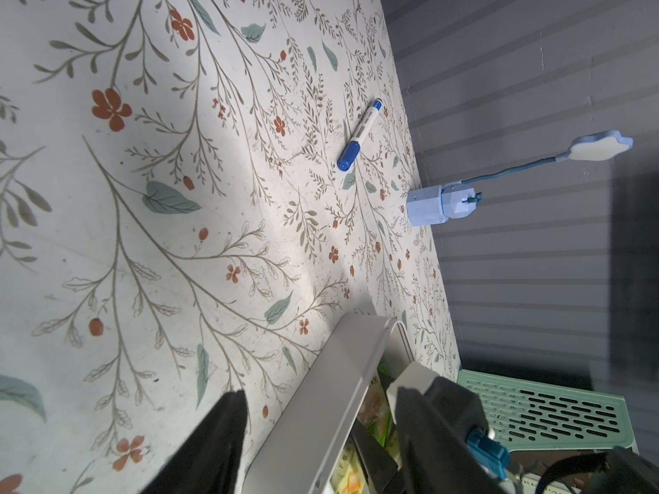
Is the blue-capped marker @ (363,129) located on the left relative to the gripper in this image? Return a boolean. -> false
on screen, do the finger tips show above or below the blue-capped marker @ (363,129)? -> below
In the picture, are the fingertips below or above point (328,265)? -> below
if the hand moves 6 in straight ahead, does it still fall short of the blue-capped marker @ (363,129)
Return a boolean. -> true
